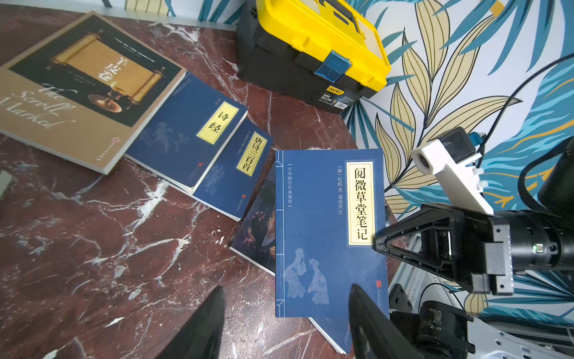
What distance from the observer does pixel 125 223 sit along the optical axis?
0.258 metres

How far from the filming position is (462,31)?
1.461ft

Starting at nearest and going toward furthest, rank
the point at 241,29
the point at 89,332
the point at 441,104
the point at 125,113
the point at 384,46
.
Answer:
the point at 89,332 → the point at 125,113 → the point at 241,29 → the point at 441,104 → the point at 384,46

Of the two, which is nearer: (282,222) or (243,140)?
(282,222)

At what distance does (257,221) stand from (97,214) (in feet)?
0.690

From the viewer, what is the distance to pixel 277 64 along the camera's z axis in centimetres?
41.6

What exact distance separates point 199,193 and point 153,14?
1.186 ft

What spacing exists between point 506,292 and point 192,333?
252 mm

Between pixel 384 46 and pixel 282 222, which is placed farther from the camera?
pixel 384 46

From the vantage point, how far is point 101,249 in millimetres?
237

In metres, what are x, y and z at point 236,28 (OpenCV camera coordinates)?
(-0.119, -0.332, 0.474)

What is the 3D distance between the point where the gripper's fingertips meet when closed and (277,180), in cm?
15.9

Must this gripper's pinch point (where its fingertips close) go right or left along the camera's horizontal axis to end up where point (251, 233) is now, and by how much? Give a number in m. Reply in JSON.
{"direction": "left", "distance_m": 0.058}

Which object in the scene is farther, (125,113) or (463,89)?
(463,89)

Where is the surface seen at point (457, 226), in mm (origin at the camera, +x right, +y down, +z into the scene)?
(174, 46, 203)

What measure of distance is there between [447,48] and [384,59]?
0.450 ft

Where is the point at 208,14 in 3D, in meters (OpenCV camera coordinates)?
(-0.181, -0.357, 0.464)

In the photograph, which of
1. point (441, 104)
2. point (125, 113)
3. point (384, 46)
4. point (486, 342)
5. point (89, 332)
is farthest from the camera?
point (384, 46)

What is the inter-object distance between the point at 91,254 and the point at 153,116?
0.190 metres

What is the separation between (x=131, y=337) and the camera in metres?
0.227

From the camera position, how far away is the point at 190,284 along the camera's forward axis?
27.6cm

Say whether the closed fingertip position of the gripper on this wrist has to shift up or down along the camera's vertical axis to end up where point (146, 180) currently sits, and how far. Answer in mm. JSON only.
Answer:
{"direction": "up", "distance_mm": 48}

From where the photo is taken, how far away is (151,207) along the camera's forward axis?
280 mm

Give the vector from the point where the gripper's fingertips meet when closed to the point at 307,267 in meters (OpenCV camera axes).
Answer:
(0.025, 0.047, 0.141)

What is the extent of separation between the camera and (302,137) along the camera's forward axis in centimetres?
50.7

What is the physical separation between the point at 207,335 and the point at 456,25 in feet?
2.198

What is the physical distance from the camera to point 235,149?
36.7 cm
